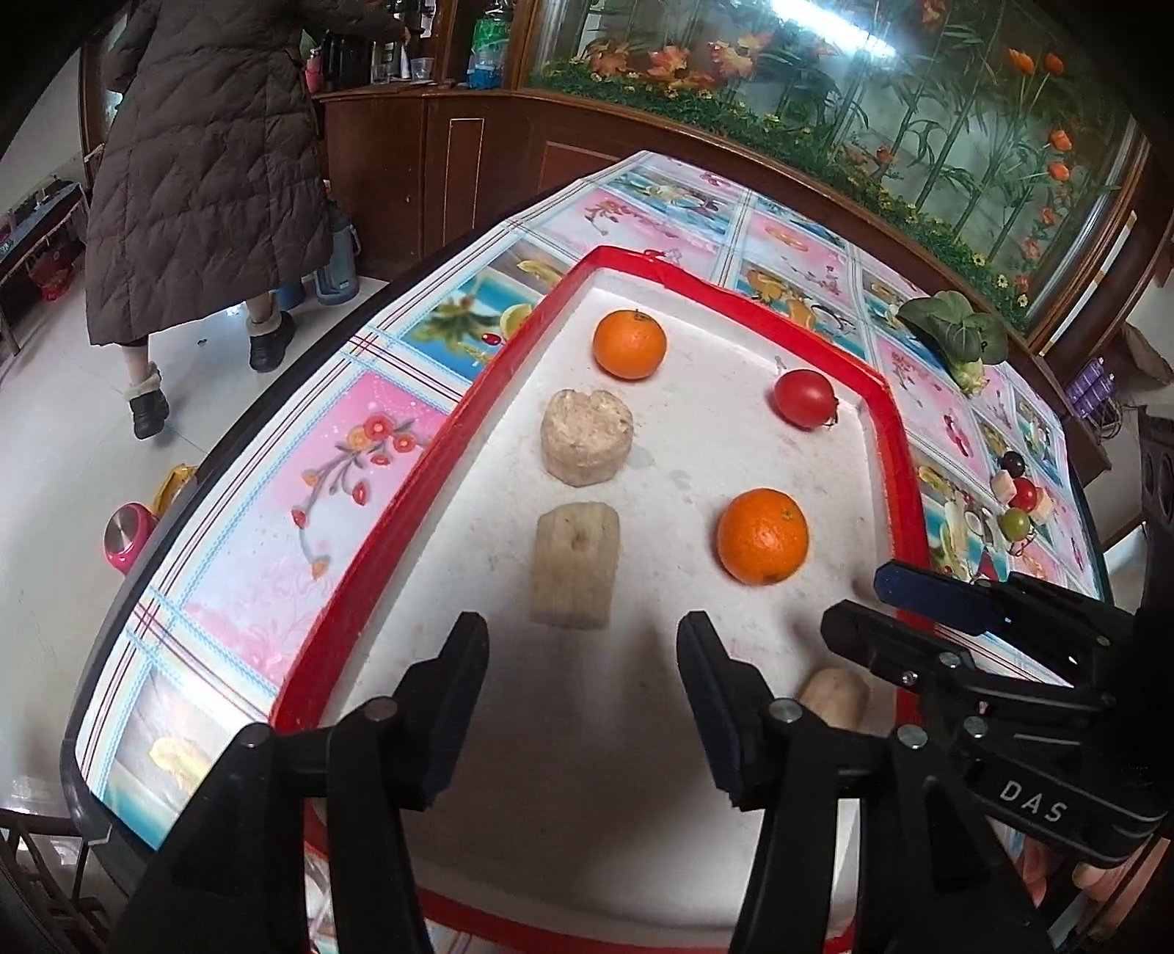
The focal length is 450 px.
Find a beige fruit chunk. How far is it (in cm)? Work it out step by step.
Position in the image: (577, 541)
Edge pixels: (532, 559), (615, 569)
Span in pixels = √((615 − 532)² + (569 − 559)²) = 84 px
Physical span ≈ 2.4 cm
Depth = focal length × physical span ÷ span in pixels = 450 × 2.4 ÷ 84 = 12.9 cm
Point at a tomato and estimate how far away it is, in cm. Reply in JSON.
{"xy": [805, 402], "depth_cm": 20.4}
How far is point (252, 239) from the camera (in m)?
0.678
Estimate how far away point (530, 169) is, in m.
1.070
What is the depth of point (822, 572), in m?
0.177
